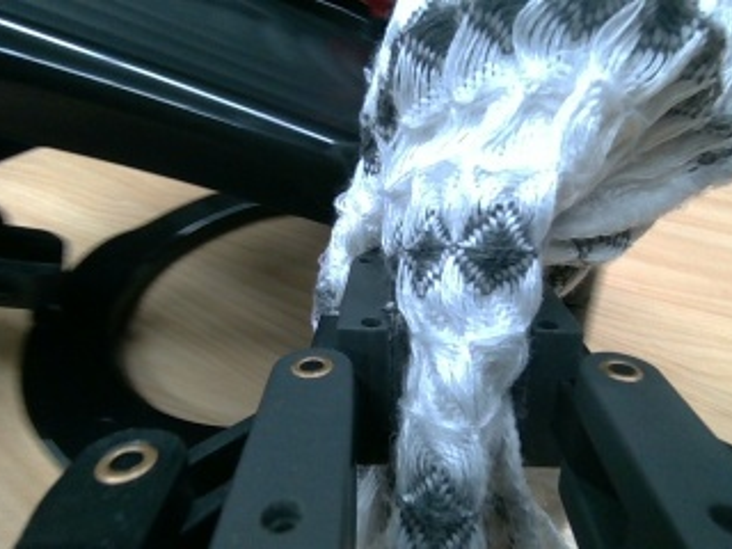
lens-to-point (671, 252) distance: 0.284m
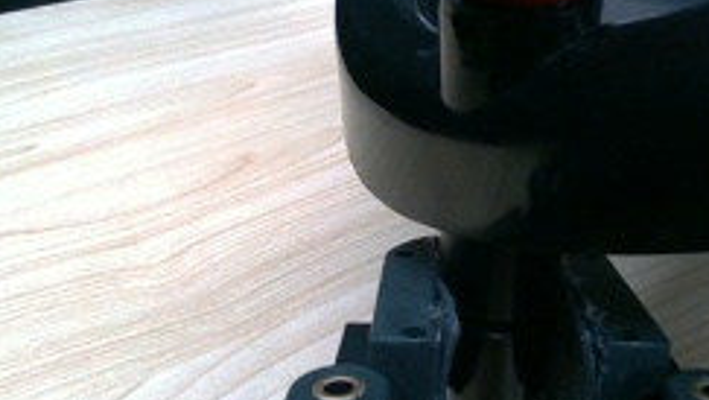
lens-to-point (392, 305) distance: 0.083m
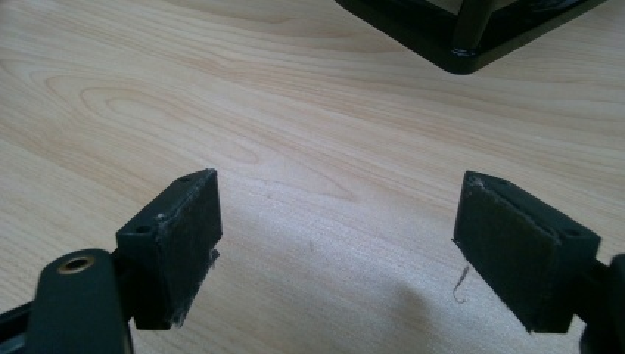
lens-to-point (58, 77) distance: 0.197m
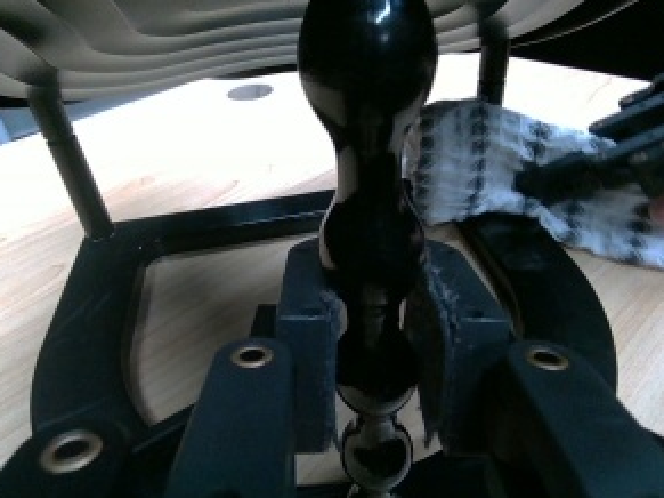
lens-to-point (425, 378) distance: 0.088m
